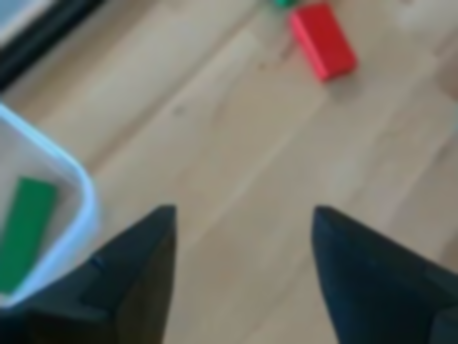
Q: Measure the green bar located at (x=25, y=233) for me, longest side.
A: Looks like 3.0 inches.
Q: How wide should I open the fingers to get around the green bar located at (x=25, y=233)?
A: roughly 1.1 inches
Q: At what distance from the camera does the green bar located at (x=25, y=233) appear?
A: Depth: 11.1 inches.
